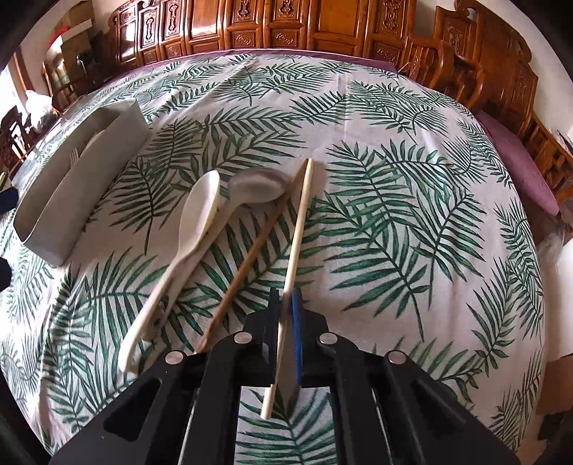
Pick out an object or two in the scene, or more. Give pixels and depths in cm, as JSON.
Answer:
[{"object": "white spoon", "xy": [193, 229], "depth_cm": 14.4}, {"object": "grey spoon", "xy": [251, 186], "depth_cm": 16.5}, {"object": "darker chopstick", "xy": [251, 261], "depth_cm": 13.9}, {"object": "pale wooden chopstick", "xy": [299, 229], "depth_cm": 14.9}]

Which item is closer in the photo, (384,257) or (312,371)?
(312,371)

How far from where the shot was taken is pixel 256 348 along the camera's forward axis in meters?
0.076

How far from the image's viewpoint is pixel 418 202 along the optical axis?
0.166m

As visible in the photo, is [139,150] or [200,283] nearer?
[200,283]

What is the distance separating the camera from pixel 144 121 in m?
0.197

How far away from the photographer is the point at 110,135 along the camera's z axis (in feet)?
0.506

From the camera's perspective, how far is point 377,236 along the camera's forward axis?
150 mm

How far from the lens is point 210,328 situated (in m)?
0.118

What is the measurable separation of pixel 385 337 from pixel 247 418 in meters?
0.096

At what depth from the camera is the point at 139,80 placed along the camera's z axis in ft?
1.223

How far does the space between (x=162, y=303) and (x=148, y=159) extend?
161 mm

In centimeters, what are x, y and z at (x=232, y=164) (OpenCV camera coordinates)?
(-4.6, -6.9, 18.4)

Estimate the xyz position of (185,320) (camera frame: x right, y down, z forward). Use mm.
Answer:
(-62, 49, 122)

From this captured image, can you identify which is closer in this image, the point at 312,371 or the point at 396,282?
the point at 312,371

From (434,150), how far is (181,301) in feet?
0.971

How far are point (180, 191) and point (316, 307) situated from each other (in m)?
0.142

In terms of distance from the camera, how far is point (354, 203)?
0.163 meters
